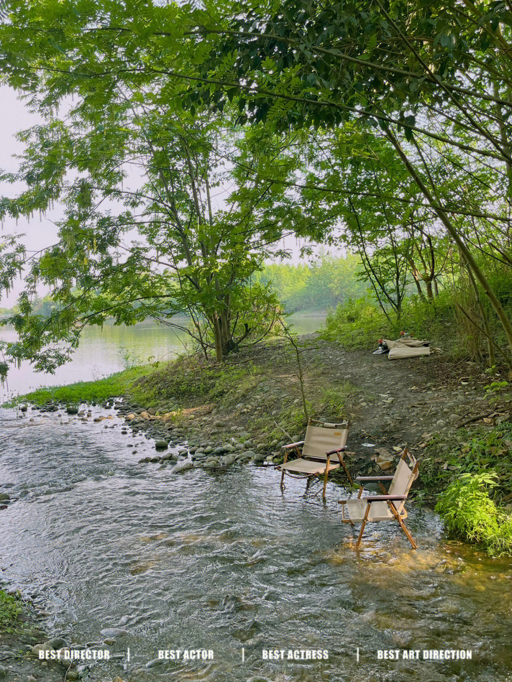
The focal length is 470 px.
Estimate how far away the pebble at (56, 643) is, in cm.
315.6
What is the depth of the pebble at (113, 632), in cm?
330.3
